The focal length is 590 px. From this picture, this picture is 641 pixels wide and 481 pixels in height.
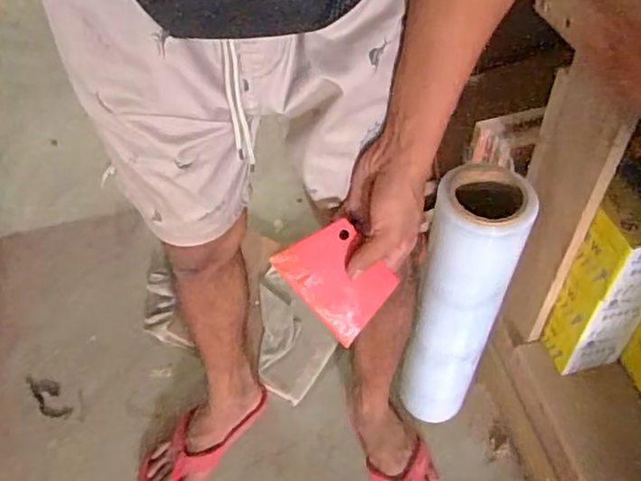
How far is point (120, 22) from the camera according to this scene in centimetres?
50.5

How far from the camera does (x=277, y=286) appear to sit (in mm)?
1184

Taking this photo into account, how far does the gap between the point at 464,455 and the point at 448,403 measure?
117 millimetres

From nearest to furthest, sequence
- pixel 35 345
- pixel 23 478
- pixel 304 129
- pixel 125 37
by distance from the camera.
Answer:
1. pixel 125 37
2. pixel 304 129
3. pixel 23 478
4. pixel 35 345

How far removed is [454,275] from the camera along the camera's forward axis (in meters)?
0.732

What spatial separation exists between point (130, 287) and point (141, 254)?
91 millimetres

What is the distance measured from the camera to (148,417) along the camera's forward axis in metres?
1.055

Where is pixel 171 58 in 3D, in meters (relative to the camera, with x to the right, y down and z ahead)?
(-0.125, -0.154, 0.505)

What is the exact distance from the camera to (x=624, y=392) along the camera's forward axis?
0.861 metres

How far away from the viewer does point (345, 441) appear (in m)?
1.007

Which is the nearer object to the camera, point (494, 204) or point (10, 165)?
point (494, 204)

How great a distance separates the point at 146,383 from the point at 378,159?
0.757 m

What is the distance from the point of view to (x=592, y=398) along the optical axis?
2.797 feet

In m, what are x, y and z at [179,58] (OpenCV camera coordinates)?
(-0.119, -0.154, 0.506)

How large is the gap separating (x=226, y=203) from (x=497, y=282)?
1.137 feet

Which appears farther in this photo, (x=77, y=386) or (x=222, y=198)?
(x=77, y=386)

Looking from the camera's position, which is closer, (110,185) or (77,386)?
(77,386)

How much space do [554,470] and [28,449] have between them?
86.2 centimetres

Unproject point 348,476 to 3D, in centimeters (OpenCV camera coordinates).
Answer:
(4.7, 38.4, 96.7)

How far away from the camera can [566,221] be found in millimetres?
696

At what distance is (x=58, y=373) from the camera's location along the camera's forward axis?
1.120 metres

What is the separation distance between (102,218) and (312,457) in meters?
0.750

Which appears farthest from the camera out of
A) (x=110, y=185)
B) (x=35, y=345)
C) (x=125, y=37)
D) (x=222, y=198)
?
(x=110, y=185)
